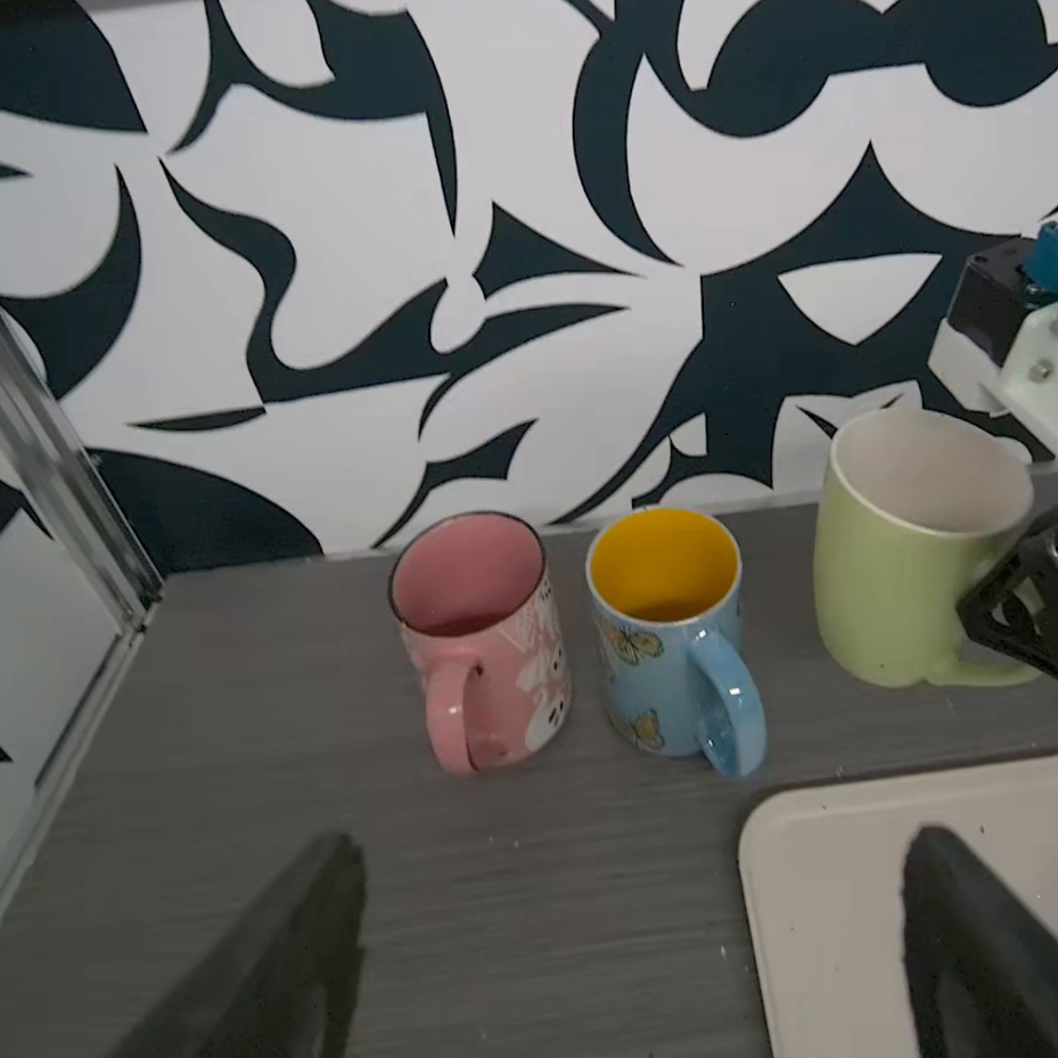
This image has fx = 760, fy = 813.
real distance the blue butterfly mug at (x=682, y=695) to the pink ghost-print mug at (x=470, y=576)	14.3 cm
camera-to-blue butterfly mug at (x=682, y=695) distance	41.0 cm
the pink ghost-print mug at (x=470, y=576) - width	7.9 cm
